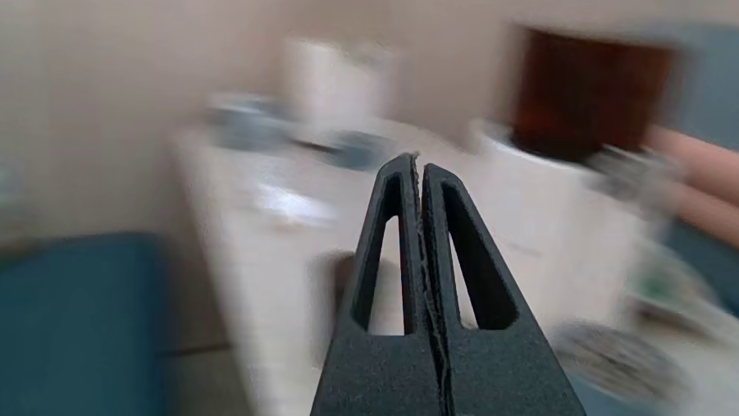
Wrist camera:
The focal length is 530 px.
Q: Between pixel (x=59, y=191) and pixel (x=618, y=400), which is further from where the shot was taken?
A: Pixel (x=59, y=191)
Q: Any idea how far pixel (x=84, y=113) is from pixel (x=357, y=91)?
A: 64 centimeters
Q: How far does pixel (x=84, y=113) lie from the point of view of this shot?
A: 124 centimeters
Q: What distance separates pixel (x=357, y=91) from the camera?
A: 124 centimeters
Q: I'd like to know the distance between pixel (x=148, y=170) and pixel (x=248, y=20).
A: 46 centimeters
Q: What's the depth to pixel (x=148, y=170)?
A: 136 centimeters
